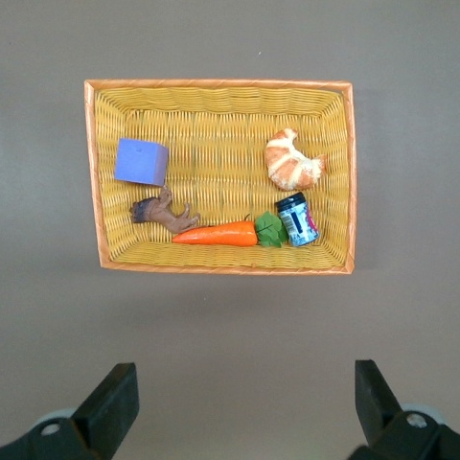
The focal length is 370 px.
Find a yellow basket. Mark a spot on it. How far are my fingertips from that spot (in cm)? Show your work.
Where the fingertips would meet: at (248, 366), depth ≈ 16.4 cm
Yellow basket: at (216, 125), depth ≈ 60.3 cm
Forward = object depth − fingertip depth = 60.3 − 16.4 = 43.9 cm
Right of the fingertips ≈ -8.1 cm
Down from the fingertips ≈ -23.3 cm
Straight-line distance = √(forward² + right² + down²) = √(43.9² + (-8.1)² + (-23.3)²) = 50.4 cm
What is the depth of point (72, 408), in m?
0.664
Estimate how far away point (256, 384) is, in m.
0.654
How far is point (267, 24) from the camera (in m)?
0.591
